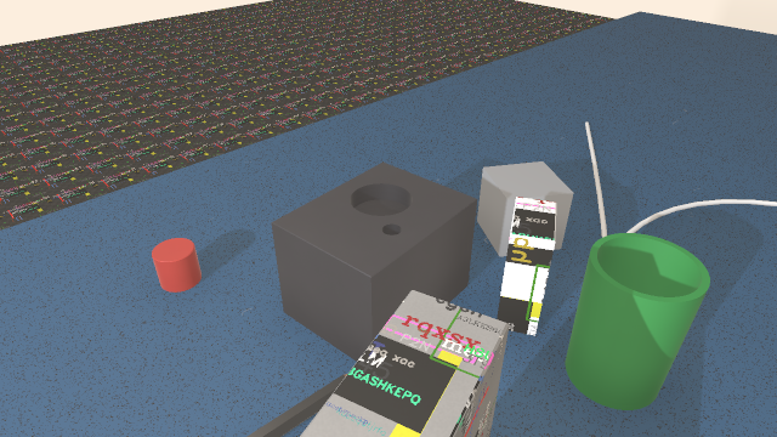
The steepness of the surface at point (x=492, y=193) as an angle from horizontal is 90°.
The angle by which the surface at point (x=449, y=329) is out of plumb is 90°.
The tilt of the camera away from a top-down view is 57°.
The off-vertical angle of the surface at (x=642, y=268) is 1°.
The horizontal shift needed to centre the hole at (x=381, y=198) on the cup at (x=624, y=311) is 6 in.
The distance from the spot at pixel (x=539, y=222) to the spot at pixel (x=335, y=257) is 5 in.
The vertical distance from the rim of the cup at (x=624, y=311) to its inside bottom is 3 in.
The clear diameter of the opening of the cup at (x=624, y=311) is 2 in.
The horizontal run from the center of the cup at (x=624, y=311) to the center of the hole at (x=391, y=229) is 5 in.
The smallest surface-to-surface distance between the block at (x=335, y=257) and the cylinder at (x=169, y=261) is 3 in.
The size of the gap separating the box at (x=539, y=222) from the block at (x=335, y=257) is 1 in.
